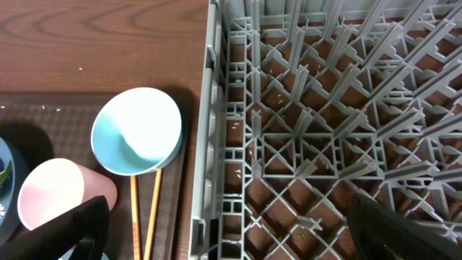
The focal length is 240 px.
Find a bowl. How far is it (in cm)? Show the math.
Position in the image: (137, 125)
Endpoints: (92, 131), (181, 131)
Apparent size = 181 - 92 = 89 px
Physical size: about 11.8 cm
Depth = focal length * physical size / apparent size = 240 * 11.8 / 89 = 31.8 cm
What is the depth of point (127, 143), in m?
0.338
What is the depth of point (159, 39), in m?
0.412
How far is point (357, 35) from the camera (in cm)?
34.9
